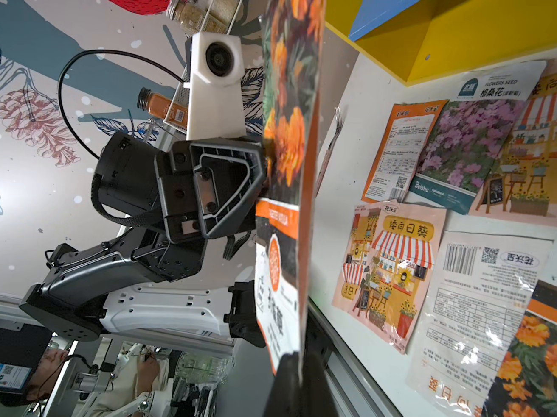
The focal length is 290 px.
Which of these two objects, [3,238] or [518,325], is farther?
[3,238]

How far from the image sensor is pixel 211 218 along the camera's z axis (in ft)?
0.664

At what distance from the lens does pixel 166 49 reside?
0.689 m

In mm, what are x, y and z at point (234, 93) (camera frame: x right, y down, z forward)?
(-33, -85, 227)

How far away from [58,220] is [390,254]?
0.726 metres

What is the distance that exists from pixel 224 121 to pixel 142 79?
0.579 meters

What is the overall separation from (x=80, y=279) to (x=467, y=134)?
511mm

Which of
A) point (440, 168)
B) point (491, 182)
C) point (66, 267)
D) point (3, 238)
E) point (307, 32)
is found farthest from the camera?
point (3, 238)

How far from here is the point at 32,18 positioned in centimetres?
61.5

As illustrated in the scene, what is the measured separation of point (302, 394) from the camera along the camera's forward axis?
0.075m

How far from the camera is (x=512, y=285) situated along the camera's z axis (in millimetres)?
253

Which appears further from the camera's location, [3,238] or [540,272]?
[3,238]

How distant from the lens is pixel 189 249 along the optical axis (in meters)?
0.308

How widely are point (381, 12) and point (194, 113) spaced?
306 mm

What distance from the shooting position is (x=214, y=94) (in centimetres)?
22.0

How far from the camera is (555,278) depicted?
228mm

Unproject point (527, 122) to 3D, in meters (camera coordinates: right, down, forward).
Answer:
(0.265, -0.086, 0.286)

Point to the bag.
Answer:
[289, 129]
